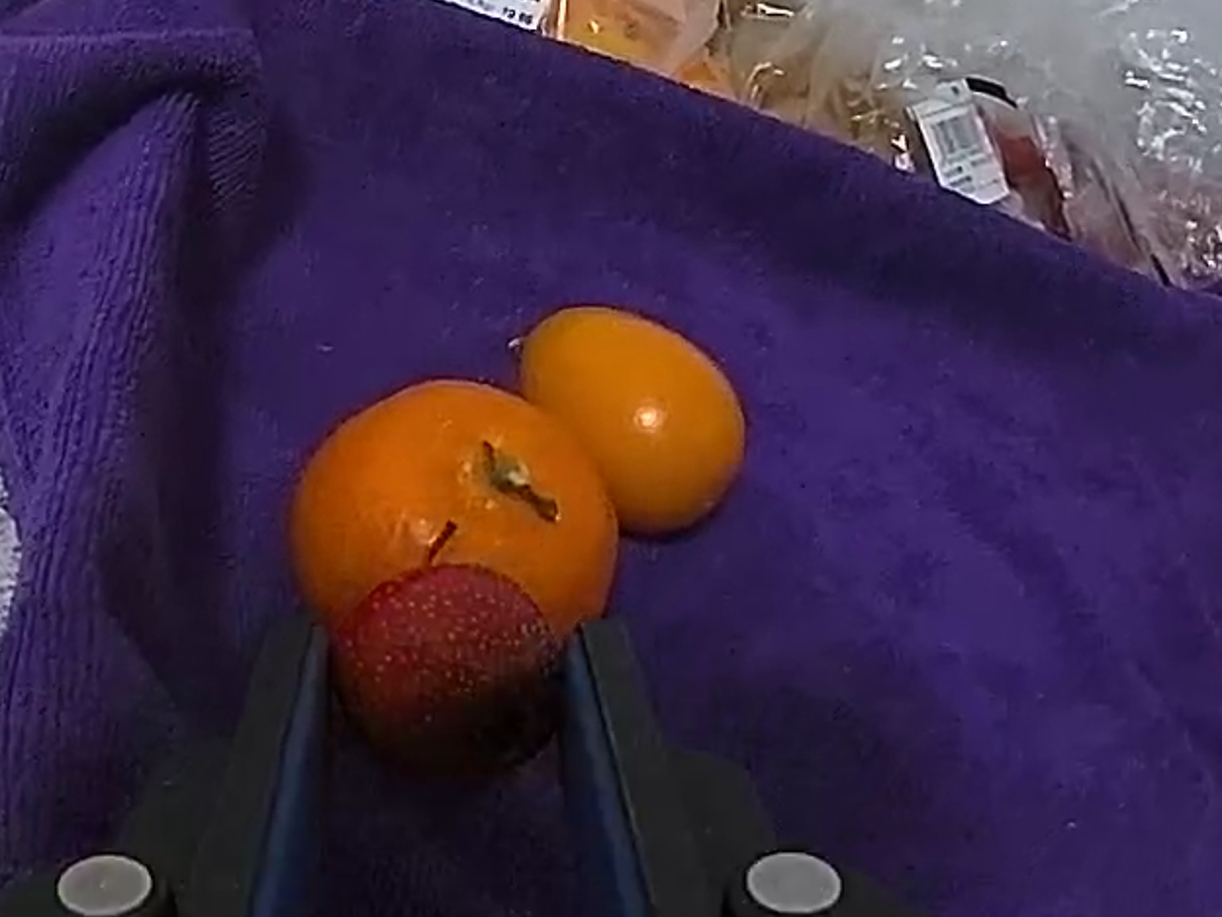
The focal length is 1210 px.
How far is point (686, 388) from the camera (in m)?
0.189
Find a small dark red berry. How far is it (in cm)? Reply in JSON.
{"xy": [445, 663], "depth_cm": 11.2}
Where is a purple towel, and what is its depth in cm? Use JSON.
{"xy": [950, 522], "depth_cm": 23.7}
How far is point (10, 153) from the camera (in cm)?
16.6
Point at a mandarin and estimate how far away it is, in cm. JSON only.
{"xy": [449, 502], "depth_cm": 14.4}
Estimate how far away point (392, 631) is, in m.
0.114
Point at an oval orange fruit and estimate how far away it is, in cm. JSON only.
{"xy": [637, 418], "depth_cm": 18.5}
